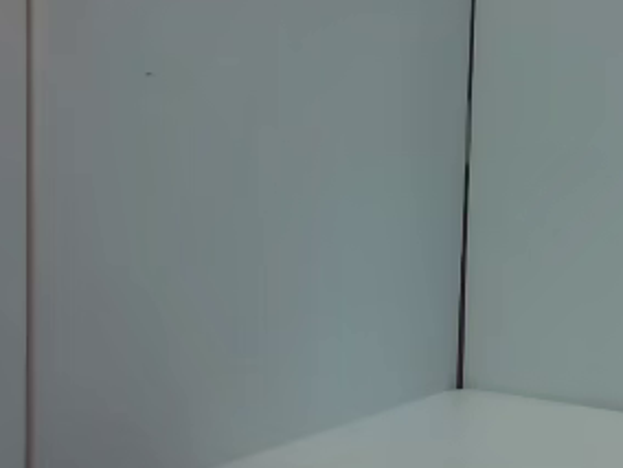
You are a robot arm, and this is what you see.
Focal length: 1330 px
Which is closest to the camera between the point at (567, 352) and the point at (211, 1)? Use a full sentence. Of the point at (211, 1) and the point at (567, 352), the one nearer the lens is the point at (211, 1).
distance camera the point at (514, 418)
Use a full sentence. The estimated depth of the point at (514, 418) from the camera is 0.858 metres.
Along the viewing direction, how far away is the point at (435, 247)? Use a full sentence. Judging by eye, the point at (435, 247) is 0.903 metres from the camera.
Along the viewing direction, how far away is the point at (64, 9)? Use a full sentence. The distance from the camera to the point at (64, 9) is 0.607 metres.
